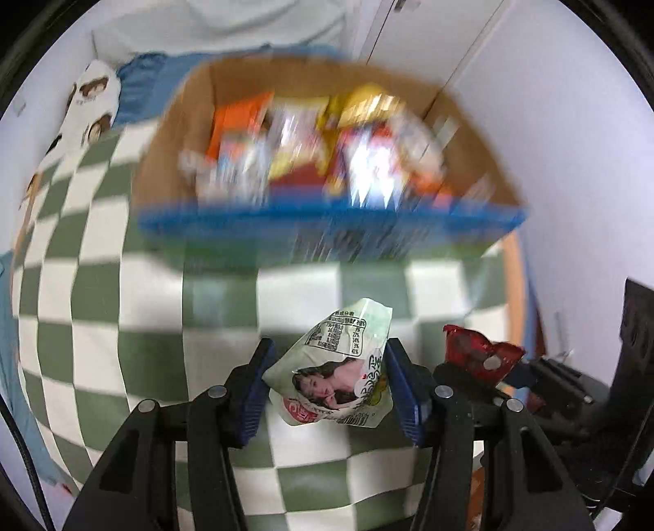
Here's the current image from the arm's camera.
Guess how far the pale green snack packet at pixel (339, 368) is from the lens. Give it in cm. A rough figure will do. I'd say 9 cm.
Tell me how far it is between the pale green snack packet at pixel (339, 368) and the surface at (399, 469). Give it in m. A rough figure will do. Roughly 0.23 m in a straight line.
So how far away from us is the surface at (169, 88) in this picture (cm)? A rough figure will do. Close to 68 cm.
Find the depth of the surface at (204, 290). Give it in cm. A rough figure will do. Somewhere near 22 cm.
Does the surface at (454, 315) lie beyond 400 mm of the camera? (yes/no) No
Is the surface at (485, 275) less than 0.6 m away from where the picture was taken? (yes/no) Yes
